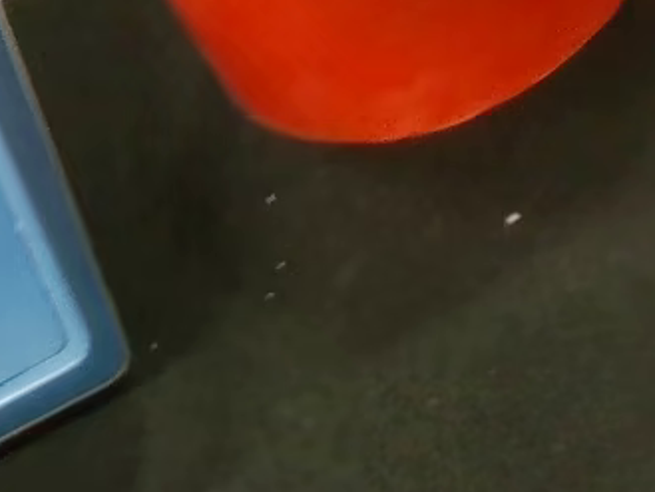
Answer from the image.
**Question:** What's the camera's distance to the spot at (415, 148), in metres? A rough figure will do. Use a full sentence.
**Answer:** The depth of the spot at (415, 148) is 0.23 m.

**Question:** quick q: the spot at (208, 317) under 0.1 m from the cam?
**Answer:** Nope.

